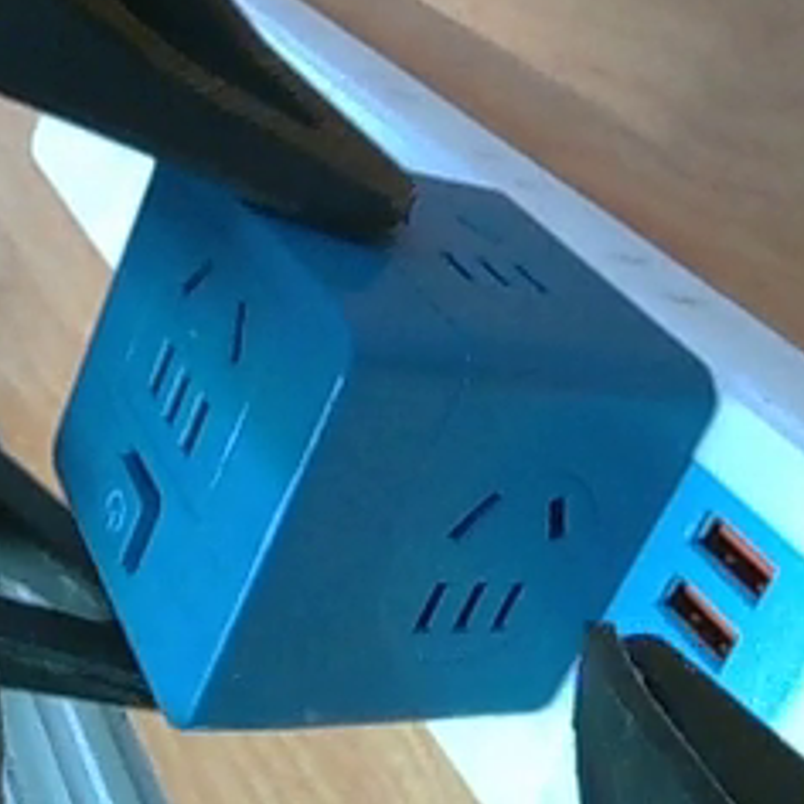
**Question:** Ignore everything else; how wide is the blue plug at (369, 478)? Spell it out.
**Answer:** six centimetres

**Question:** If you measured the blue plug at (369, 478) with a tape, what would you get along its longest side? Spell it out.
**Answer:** nine centimetres

